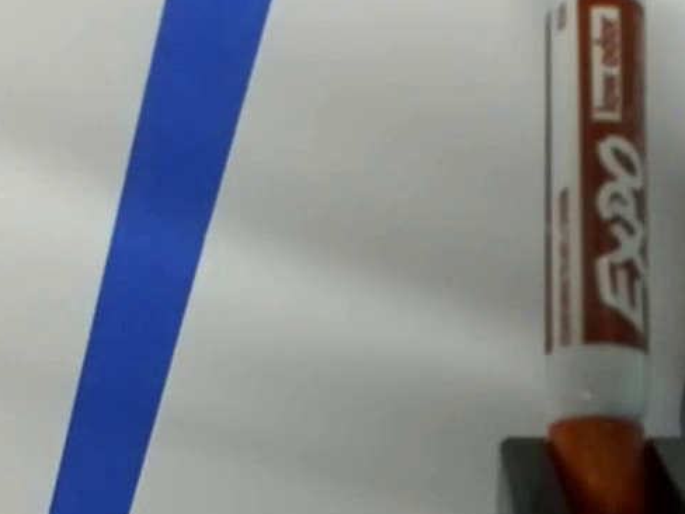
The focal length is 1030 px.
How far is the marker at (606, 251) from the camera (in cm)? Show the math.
True size: about 1.7 cm
Opposite edges: (546, 251), (646, 251)
Size in the image = 646 - 546 = 100 px
Depth = focal length * true size / size in the image = 1030 * 1.7 / 100 = 17.5 cm
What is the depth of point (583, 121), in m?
0.18
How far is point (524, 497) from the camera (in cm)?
14.6
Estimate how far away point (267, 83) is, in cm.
24.9
